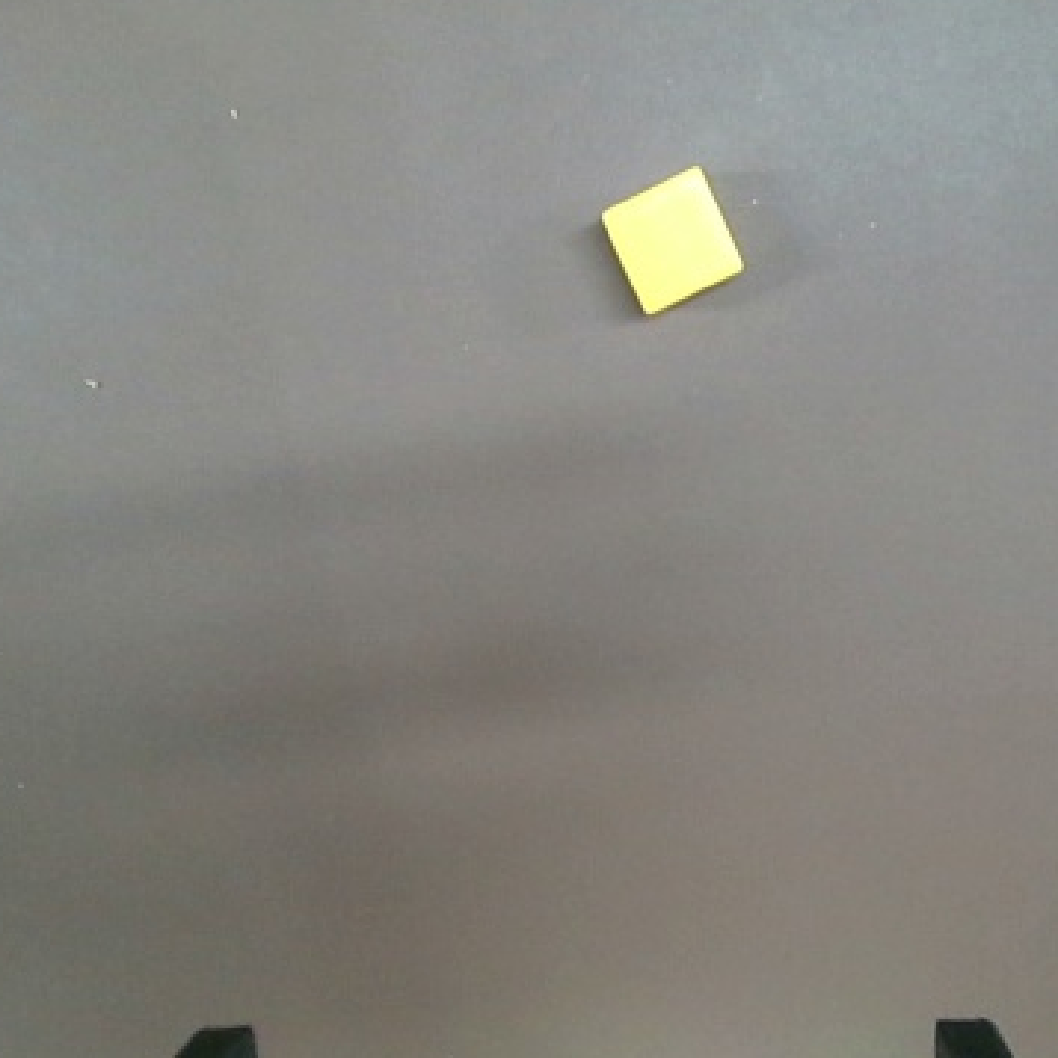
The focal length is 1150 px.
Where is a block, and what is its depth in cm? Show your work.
Location: (677, 238)
Opposite edges: (616, 267), (724, 217)
Size in the image = sqrt((724 - 616)^2 + (267 - 217)^2) = 119 px
Physical size ≈ 5.4 cm
Depth = focal length * physical size / size in the image = 1150 * 5.4 / 119 = 52.2 cm
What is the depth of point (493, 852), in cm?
66.5
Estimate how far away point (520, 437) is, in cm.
59.2
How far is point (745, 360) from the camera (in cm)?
58.0
